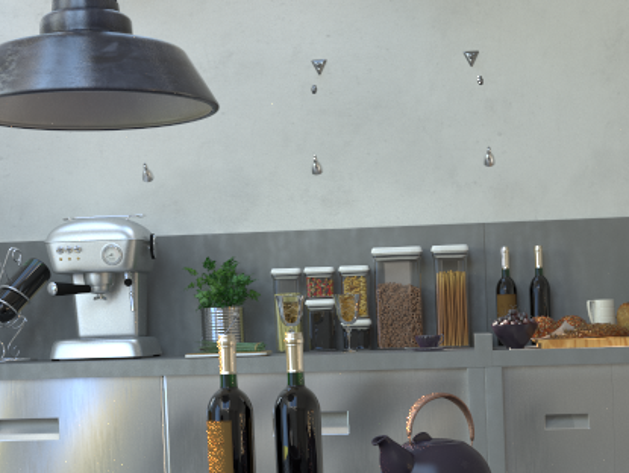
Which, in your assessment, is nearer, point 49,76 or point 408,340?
point 49,76

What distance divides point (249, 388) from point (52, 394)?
0.64 meters

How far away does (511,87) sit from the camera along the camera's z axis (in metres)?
4.66

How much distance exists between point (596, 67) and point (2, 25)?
211 cm

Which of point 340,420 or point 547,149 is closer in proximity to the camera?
point 340,420

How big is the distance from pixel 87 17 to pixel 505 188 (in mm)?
2683

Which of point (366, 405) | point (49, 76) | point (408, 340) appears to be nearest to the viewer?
point (49, 76)

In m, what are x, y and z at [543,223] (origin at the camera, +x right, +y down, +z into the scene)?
(0.79, -0.04, 4.61)

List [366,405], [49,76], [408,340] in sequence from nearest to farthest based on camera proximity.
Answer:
[49,76] → [366,405] → [408,340]

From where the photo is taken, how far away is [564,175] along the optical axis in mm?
4622

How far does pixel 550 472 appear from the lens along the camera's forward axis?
4.03 metres

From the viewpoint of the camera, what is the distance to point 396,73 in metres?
4.71

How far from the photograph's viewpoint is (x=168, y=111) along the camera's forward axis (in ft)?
7.87

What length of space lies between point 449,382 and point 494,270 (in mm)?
663

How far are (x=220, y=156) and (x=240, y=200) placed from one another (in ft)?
0.56

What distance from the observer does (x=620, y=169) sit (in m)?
4.60

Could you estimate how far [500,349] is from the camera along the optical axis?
4125mm

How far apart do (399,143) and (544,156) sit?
0.50 metres

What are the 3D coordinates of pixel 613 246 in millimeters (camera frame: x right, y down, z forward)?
(1025, 37, 4577)

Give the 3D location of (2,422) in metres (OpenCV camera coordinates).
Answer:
(-1.02, 0.61, 4.28)

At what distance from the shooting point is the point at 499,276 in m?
4.61

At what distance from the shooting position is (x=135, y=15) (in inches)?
190
